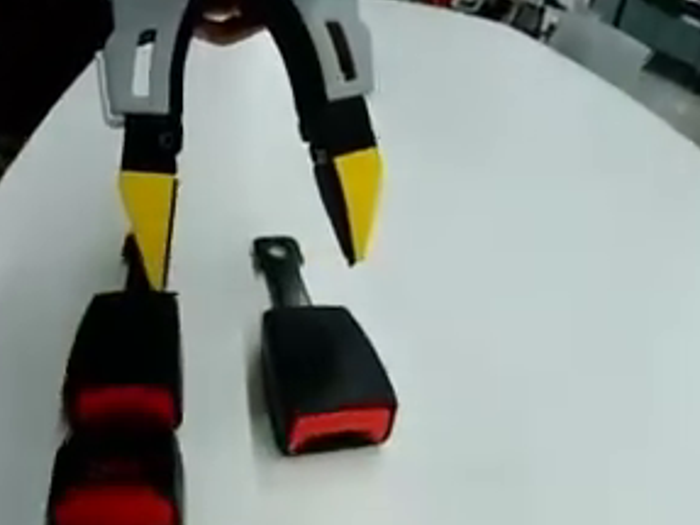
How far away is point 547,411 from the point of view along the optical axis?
257mm

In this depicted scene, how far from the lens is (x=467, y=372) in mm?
268

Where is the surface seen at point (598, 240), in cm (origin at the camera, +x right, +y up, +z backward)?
(22.6, 2.8, -43.5)

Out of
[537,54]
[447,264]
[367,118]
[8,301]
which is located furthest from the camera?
[537,54]

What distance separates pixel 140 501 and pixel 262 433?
0.236 feet

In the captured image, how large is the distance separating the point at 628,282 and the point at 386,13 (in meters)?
1.131

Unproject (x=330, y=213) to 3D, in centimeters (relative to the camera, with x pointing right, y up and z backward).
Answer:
(-0.8, 2.0, -21.7)

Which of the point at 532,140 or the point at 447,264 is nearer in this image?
the point at 447,264

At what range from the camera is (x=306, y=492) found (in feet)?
0.640

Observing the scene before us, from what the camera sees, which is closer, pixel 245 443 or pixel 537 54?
pixel 245 443

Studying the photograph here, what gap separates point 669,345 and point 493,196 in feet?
0.648

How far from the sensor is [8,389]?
0.662 feet

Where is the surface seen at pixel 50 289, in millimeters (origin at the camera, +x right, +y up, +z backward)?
(-171, -10, -262)

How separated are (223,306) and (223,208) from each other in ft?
0.337

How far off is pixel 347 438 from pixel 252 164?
270mm

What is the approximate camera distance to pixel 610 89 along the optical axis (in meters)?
1.173

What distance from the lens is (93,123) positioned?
0.456 m

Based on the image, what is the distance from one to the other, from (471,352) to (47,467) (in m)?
0.224

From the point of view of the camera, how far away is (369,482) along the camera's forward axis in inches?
8.05

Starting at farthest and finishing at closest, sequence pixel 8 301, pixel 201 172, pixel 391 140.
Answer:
pixel 391 140 → pixel 201 172 → pixel 8 301

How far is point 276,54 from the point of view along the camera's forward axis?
2.375ft

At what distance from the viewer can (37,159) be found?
385 mm

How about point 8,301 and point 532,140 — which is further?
point 532,140
